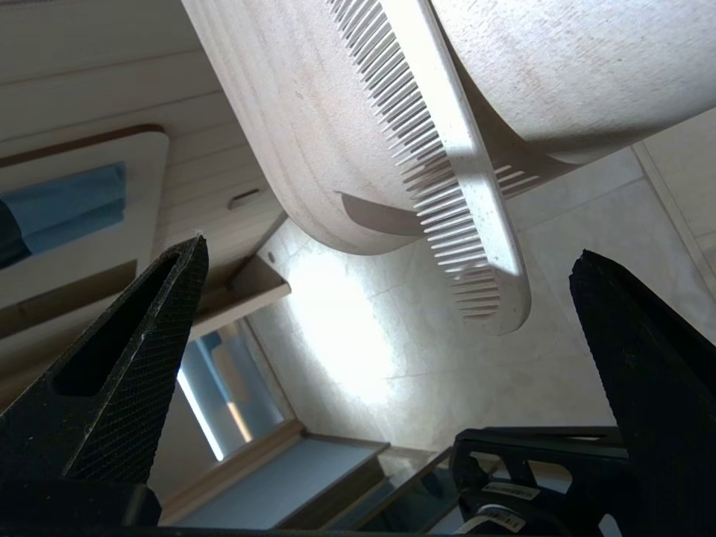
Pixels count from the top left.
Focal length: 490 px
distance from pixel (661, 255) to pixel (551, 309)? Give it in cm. Around 29.9 centimeters.
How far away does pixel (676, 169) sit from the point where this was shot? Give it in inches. That's 31.5 inches.
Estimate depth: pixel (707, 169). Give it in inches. Depth: 30.2 inches.
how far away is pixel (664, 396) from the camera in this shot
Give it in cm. Approximately 8.5 centimeters.
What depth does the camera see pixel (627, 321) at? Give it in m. Approximately 0.097 meters.
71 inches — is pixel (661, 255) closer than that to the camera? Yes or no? yes
